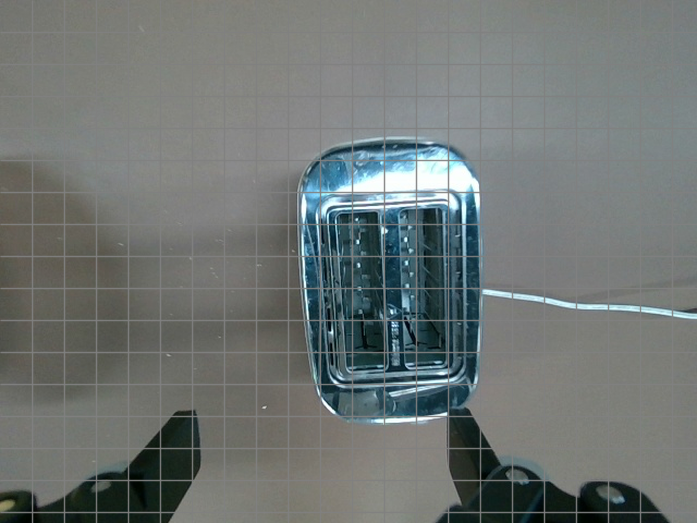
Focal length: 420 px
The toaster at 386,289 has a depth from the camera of 14.0 in.
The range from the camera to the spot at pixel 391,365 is 14.6 in.
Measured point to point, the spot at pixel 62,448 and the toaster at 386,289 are 21.1 in apart.
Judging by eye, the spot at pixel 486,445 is 4.7 in from the camera.
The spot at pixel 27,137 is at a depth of 19.7 in.
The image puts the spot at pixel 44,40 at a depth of 19.0 in.
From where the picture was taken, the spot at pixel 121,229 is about 20.5 in away.
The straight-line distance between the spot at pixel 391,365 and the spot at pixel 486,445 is 10.0 in.
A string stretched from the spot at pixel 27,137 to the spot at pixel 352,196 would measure 17.1 in.
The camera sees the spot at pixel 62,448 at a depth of 22.7 in.
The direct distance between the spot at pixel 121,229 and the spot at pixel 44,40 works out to 9.0 in.
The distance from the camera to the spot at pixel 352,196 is 13.3 in.
